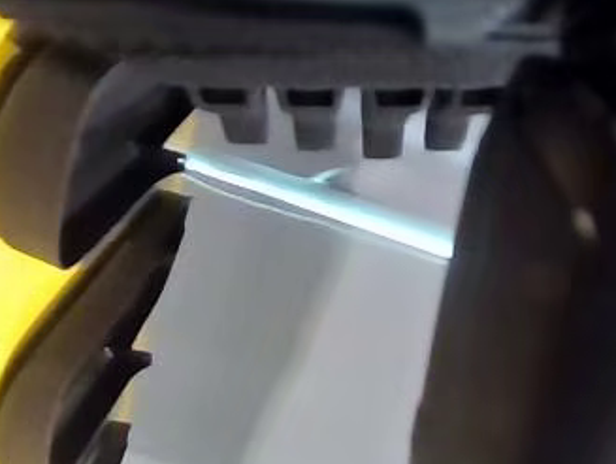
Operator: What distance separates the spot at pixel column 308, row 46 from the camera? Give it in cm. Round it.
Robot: 6 cm
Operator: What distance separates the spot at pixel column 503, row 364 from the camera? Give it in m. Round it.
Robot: 0.06 m
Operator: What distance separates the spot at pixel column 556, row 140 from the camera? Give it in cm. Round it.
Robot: 5 cm
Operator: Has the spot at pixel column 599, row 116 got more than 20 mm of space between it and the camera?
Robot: Yes
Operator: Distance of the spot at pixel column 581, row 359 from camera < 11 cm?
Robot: Yes
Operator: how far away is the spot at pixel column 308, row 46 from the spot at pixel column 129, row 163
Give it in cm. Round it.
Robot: 33 cm
